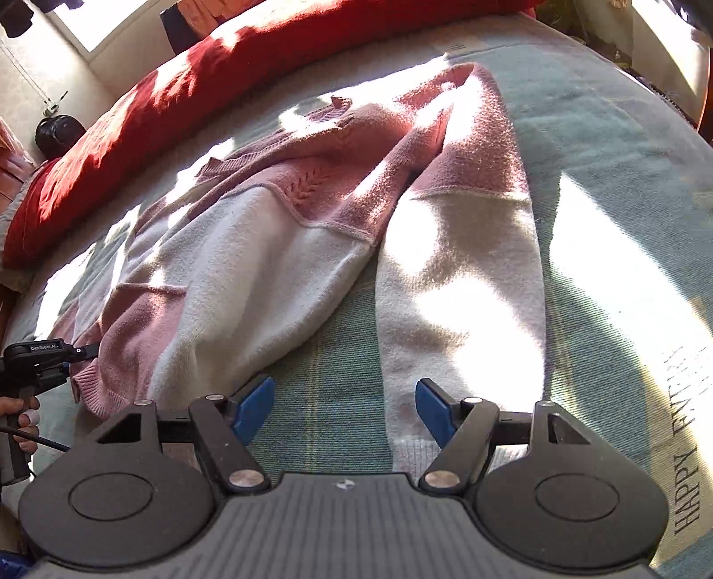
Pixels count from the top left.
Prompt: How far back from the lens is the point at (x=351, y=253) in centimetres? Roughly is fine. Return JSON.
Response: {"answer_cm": 24}

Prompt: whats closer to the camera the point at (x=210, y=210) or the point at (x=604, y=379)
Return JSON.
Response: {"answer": "point at (x=604, y=379)"}

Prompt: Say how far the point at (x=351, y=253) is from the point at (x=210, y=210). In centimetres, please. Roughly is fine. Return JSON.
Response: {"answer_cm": 16}

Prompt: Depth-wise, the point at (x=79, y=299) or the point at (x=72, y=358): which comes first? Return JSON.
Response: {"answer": "point at (x=72, y=358)"}

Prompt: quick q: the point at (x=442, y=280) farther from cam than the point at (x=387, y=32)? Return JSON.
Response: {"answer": false}

